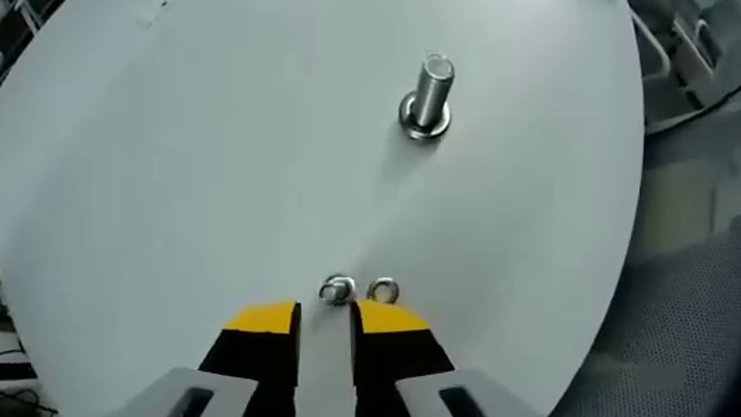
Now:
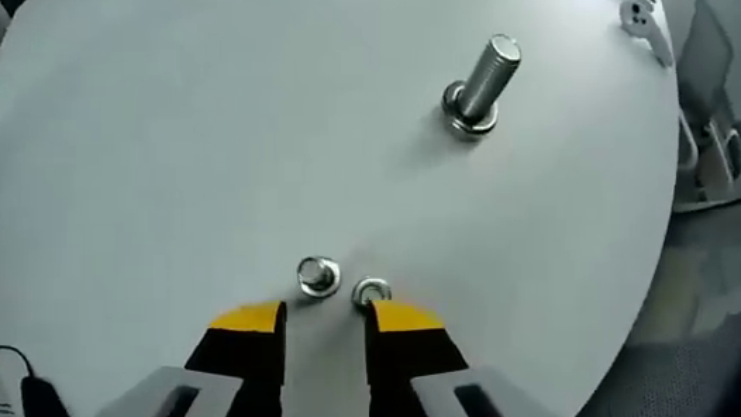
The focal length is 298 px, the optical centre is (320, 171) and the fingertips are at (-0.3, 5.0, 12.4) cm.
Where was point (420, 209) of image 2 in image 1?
[402, 213]
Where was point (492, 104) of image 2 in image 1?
[442, 108]
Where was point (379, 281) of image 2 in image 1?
[387, 279]
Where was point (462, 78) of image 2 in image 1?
[412, 89]
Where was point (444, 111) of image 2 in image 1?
[402, 125]
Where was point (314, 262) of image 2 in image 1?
[330, 282]
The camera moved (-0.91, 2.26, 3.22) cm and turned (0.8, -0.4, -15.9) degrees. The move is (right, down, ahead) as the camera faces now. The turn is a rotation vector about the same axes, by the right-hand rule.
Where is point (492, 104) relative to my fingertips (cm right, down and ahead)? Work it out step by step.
Same point in image 1: (442, 108)
Lens distortion: too large to triangulate
Depth: about 14.0 cm
Right of the camera: about 9.3 cm
Down from the camera: about -3.6 cm
Offset = (right, down, depth) - fingertips = (9.3, -3.6, 14.0) - (-0.3, 5.0, 12.4) = (9.6, -8.6, 1.6) cm
Is that point where the fingertips would close? no
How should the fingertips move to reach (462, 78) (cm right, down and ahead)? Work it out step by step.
Same point in image 1: (412, 89)
Lens distortion: too large to triangulate
Depth: about 18.0 cm
Right of the camera: about 9.7 cm
Down from the camera: about -6.3 cm
Offset = (right, down, depth) - fingertips = (9.7, -6.3, 18.0) - (-0.3, 5.0, 12.4) = (10.0, -11.3, 5.6) cm
Is that point where the fingertips would close? no
